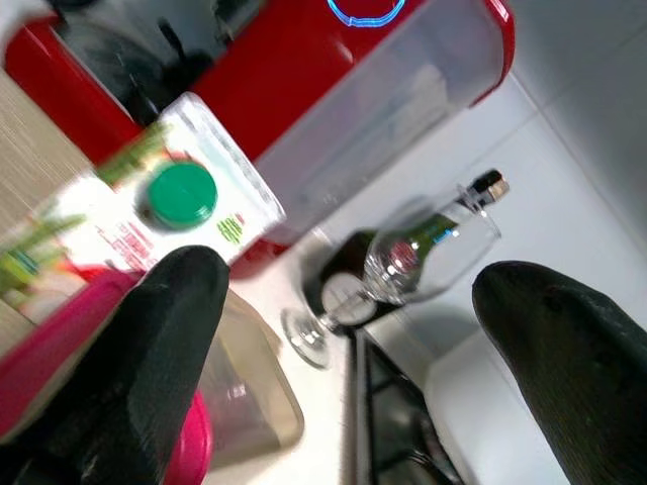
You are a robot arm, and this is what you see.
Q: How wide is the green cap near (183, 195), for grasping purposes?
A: 2.7 centimeters wide.
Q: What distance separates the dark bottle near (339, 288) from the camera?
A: About 42.2 centimeters.
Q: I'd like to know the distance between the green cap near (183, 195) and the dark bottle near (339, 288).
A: I'd say 27.4 centimeters.
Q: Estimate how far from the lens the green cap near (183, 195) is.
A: Close to 16.7 centimeters.
